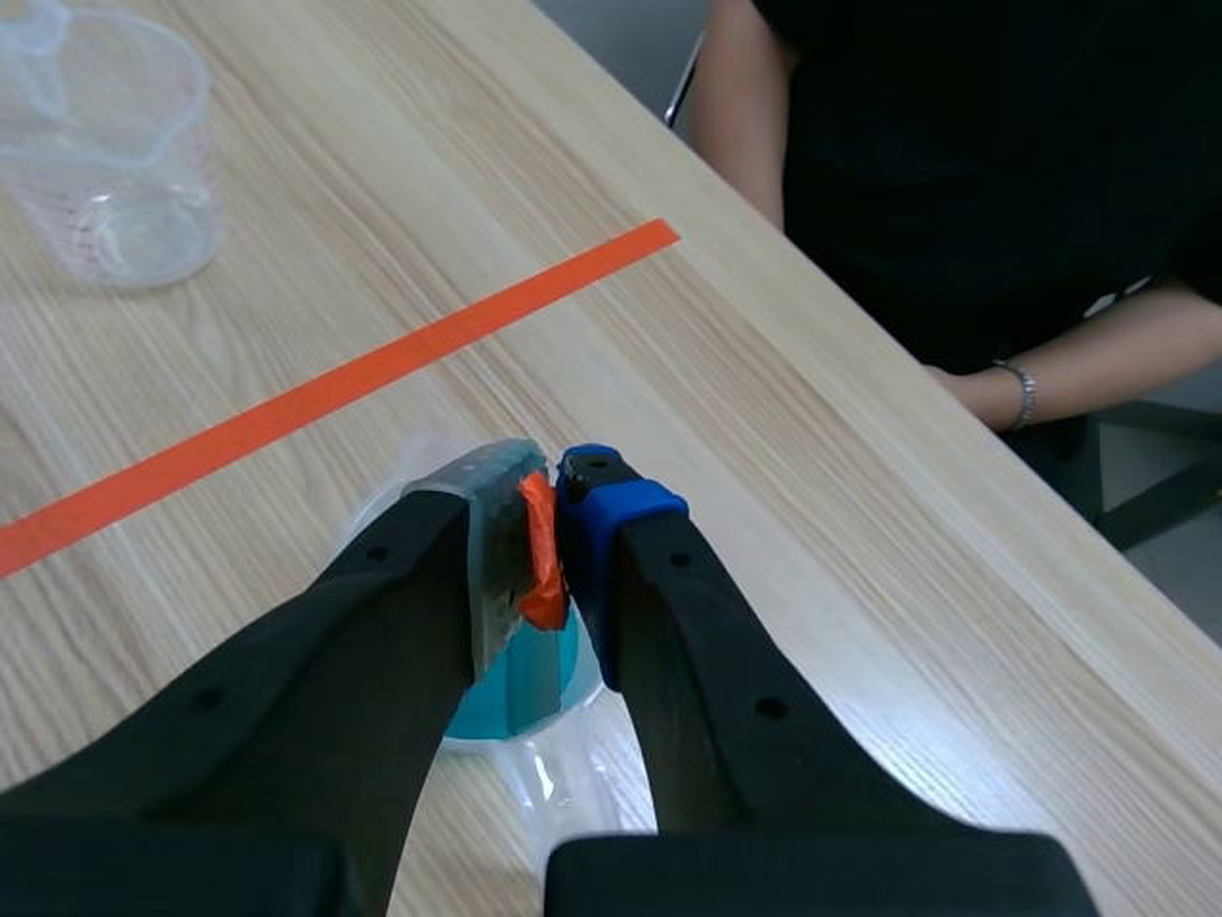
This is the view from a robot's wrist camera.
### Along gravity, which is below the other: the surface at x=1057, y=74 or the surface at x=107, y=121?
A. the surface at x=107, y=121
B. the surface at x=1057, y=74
A

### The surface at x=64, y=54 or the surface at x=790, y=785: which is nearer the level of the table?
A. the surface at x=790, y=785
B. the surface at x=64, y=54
B

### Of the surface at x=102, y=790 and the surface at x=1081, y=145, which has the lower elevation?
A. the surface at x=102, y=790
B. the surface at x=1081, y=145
B

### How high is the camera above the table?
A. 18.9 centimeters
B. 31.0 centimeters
B

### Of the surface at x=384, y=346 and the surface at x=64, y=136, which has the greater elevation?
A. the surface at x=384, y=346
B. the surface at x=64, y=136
B

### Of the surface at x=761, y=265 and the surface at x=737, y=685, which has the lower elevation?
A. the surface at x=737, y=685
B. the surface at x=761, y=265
B

